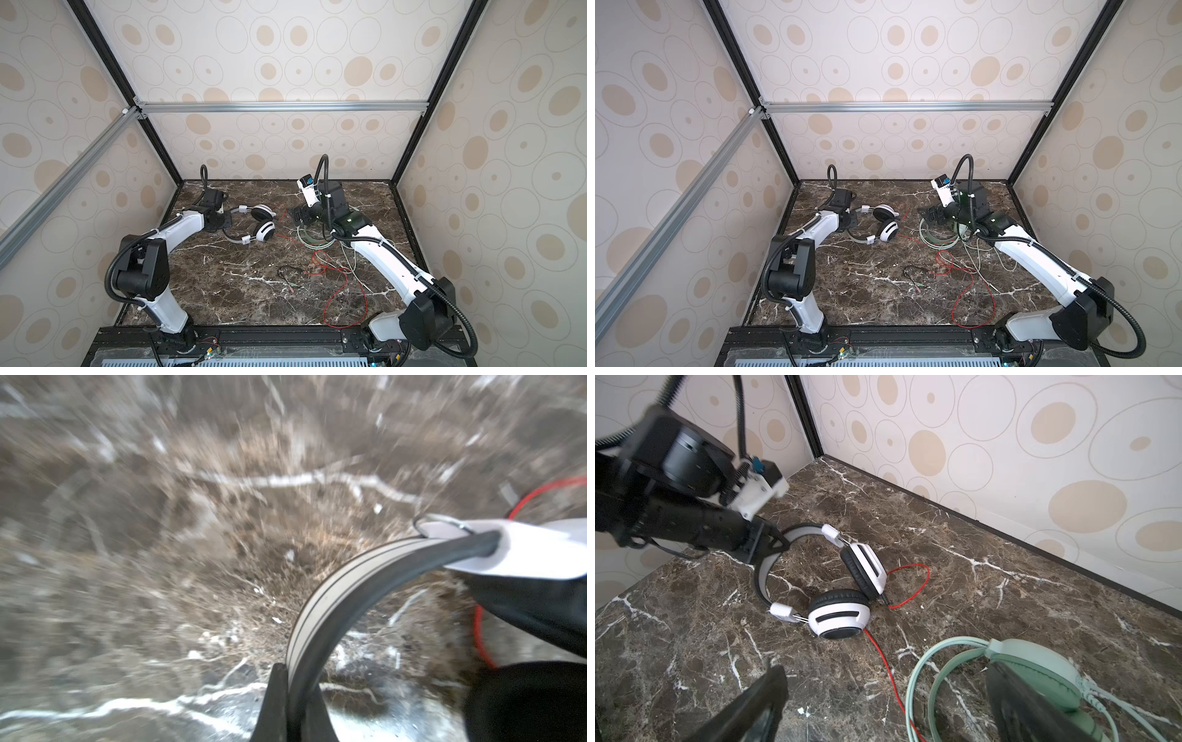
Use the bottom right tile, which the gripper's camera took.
**On which side, left or right, of the fingers is the mint-green headset located at (1039,667)?**
Right, no doubt.

**how far left-right is the white headset located at (837,615) relative to the hand**
It comes to 69 mm to the left.

